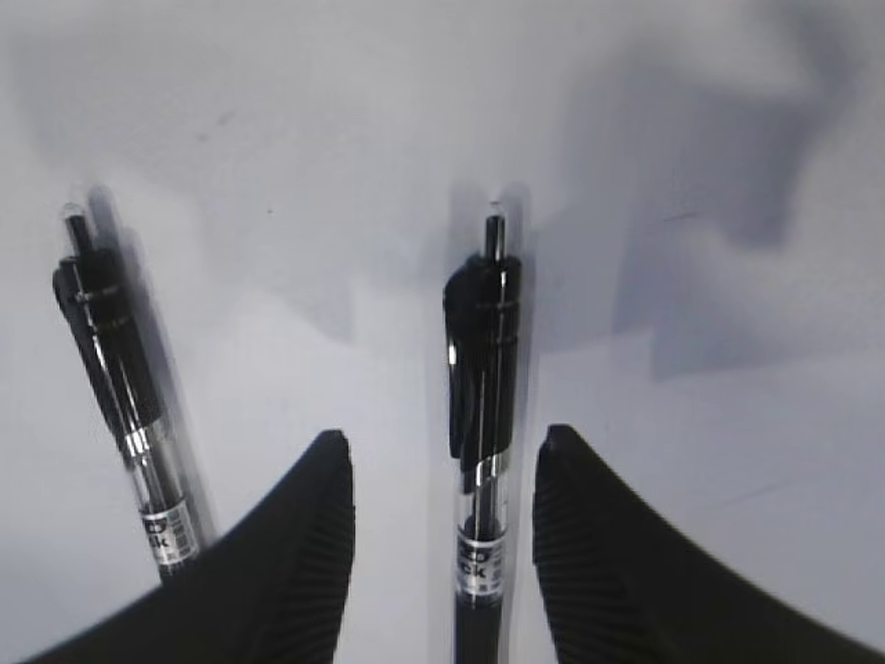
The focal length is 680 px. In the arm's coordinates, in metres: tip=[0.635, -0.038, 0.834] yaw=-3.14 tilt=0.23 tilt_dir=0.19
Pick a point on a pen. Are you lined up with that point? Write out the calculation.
Pen: at (480, 298)
Where the gripper would land: (462, 374)
Gap right in the image ≈ 0.003 m
Gap up in the image ≈ 0.018 m
Image right, in the arm's axes = (cos(yaw), sin(yaw)) = (cos(-3.14), sin(-3.14)) = (-1.000, -0.002)
Image up, in the arm's axes = (-sin(yaw), cos(yaw)) = (0.002, -1.000)
Move = gap right × image right + gap up × image up = 0.003 × (-1.000, -0.002) + 0.018 × (0.002, -1.000) = (-0.003, -0.018) m
New position = tip + move = (0.635, -0.038) + (-0.003, -0.018) = (0.632, -0.056) m
Distance to move = √((-0.003)² + (-0.018)²) = 0.018 m
Lined up (within 0.02 m)? 0.018 < 0.02, so yes
